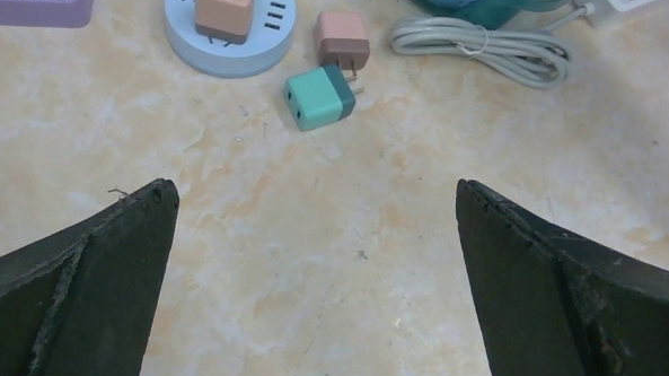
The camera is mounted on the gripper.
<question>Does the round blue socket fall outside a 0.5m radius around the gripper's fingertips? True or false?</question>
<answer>False.</answer>
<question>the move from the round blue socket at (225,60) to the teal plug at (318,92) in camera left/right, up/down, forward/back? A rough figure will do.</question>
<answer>Right: 0.07m, down: 0.02m, back: 0.00m.</answer>
